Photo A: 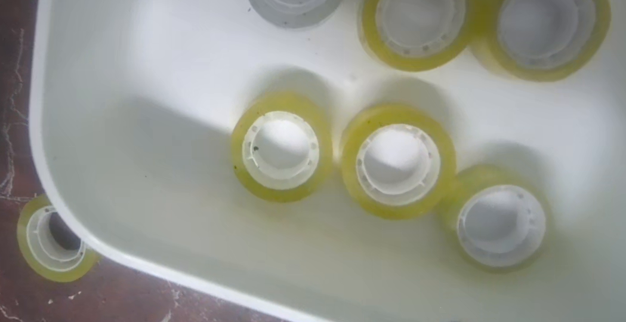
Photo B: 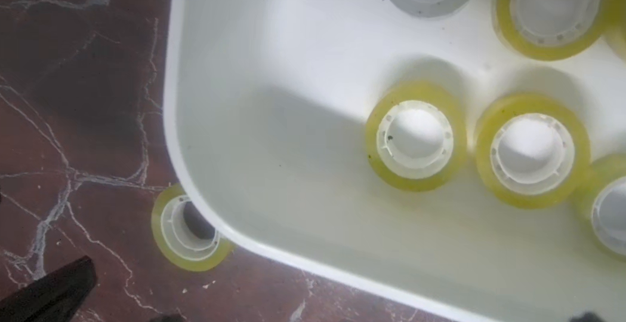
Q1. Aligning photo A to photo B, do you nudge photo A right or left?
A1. right

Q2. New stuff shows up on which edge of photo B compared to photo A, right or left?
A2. left

